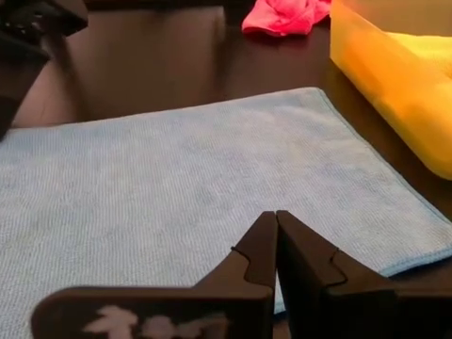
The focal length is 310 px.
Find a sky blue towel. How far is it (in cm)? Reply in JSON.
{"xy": [116, 201], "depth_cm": 20.7}
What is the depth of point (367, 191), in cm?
21.3
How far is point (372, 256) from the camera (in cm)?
17.6
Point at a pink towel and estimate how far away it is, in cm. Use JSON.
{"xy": [282, 18], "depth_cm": 44.6}
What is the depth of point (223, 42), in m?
0.413
